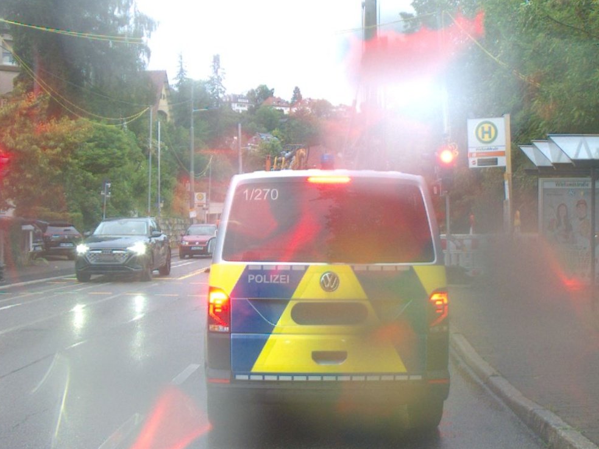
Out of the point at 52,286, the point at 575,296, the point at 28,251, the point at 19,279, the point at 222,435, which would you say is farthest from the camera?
the point at 28,251

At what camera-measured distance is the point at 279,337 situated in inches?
274

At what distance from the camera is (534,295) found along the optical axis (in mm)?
19029

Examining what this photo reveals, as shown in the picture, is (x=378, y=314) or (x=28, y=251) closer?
(x=378, y=314)

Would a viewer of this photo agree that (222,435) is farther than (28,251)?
No

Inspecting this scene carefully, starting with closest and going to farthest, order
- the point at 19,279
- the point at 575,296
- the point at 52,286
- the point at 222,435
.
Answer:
1. the point at 222,435
2. the point at 575,296
3. the point at 52,286
4. the point at 19,279

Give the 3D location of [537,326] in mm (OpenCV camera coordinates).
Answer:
(3398, 1389, 14023)

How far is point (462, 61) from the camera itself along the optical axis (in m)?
33.0

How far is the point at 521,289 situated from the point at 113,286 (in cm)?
988

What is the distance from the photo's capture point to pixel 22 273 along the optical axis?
28804 mm

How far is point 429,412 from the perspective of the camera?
24.0 ft

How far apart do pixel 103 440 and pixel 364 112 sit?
51.8 metres

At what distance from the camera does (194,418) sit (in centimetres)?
802

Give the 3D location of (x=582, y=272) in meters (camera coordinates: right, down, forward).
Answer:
(5.49, 0.89, 19.02)

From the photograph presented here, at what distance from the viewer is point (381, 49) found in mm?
57960

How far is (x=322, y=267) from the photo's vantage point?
6.98 metres

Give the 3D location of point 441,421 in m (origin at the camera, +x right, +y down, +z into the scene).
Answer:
(1.00, 1.33, 6.93)

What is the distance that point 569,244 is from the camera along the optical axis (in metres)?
19.1

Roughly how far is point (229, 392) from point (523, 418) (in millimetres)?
2580

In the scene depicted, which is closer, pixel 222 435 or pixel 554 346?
pixel 222 435

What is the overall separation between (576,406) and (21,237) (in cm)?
2551

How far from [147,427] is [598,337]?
7.17m

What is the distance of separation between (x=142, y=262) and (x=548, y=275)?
1134 centimetres
